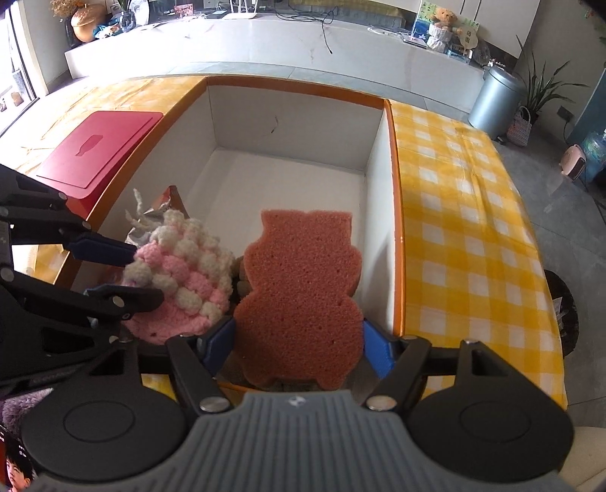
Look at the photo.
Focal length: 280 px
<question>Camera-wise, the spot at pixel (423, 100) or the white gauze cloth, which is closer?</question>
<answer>I can't answer that: there isn't a white gauze cloth in the photo.</answer>
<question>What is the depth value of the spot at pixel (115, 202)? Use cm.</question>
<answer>The depth is 20.6 centimetres.</answer>
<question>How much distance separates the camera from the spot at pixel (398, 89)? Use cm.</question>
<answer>Depth: 138.2 centimetres.</answer>
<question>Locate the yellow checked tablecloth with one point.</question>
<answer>(466, 211)</answer>
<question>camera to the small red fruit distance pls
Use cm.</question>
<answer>I can't see the small red fruit here.</answer>
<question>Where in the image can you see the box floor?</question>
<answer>(284, 177)</answer>
